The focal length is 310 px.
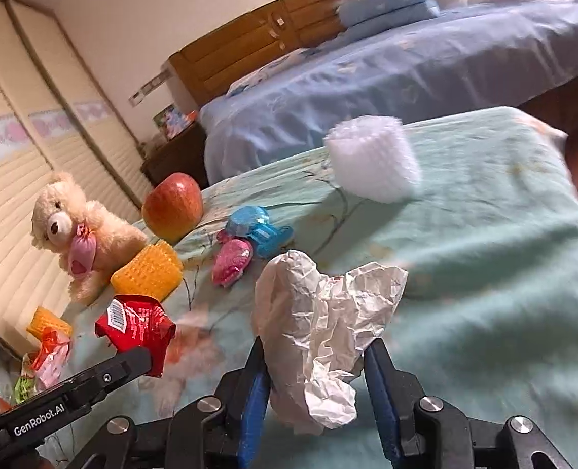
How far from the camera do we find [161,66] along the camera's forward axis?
82.32 inches

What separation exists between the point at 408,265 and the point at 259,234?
0.149 m

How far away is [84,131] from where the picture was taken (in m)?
1.468

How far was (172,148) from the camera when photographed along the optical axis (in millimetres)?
2055

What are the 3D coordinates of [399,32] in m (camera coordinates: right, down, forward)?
(0.449, -0.895, 1.092)

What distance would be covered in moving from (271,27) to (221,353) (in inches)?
102.32

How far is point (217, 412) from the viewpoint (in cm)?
7.1

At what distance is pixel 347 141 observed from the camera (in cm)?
22.8

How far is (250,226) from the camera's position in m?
0.295

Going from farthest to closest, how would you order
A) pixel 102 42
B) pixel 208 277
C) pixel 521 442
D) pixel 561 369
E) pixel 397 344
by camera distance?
pixel 102 42
pixel 208 277
pixel 397 344
pixel 561 369
pixel 521 442

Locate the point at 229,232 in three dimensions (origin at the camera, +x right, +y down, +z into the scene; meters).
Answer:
(-0.061, -0.002, 0.316)

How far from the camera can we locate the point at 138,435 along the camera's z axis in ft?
0.205

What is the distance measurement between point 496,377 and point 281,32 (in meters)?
2.668

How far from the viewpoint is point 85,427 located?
0.714ft

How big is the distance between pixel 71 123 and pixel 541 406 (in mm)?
2018

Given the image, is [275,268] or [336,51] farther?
[336,51]

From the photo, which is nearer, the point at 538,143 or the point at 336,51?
the point at 538,143

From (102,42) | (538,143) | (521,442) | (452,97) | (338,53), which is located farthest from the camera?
(102,42)

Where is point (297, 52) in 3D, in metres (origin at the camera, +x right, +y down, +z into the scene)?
(0.036, -1.297, 1.956)

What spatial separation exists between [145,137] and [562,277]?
2.664 meters

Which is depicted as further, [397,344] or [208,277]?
[208,277]

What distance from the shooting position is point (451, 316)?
13.3 centimetres

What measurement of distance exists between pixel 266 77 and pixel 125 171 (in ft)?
3.556
